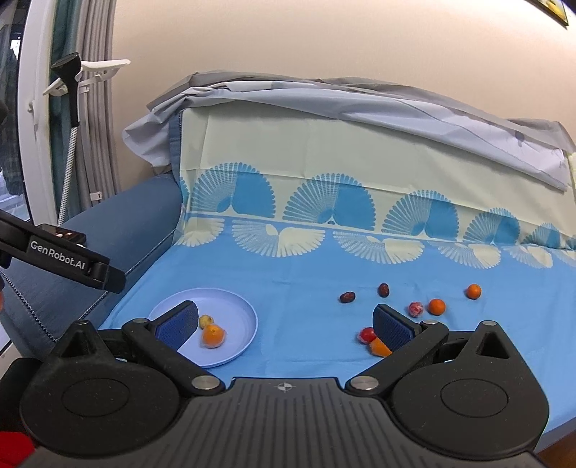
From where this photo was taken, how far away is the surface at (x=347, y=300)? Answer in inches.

The camera is 20.7 inches from the surface at (x=347, y=300).

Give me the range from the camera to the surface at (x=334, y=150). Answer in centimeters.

It's 74.6 centimeters away.

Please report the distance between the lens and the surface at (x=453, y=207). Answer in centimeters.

Depth: 74.0 centimeters.

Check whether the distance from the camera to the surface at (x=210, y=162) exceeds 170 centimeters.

No

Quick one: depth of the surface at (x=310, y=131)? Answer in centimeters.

73.7 centimeters or so.

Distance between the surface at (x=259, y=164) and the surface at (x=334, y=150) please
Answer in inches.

Close to 8.9 inches.

